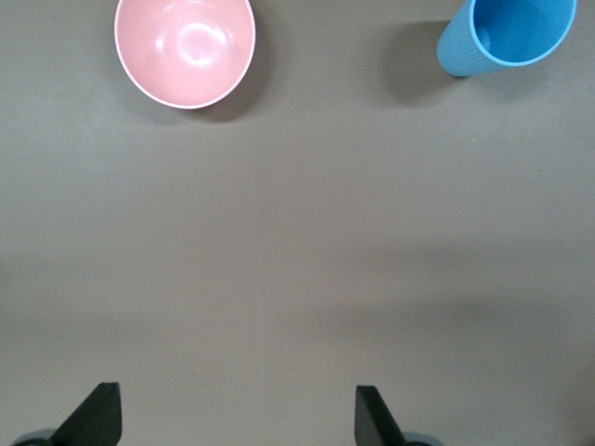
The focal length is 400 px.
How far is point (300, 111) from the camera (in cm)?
43.8
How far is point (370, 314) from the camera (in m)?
0.483
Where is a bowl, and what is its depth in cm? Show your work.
Pixel: (184, 50)
Opposite edges: (118, 54), (252, 54)
Size in the image = 252 - 118 = 134 px
Physical size ≈ 13.2 cm
Distance = focal length * physical size / size in the image = 400 * 13.2 / 134 = 39.4 cm
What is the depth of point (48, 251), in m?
0.483
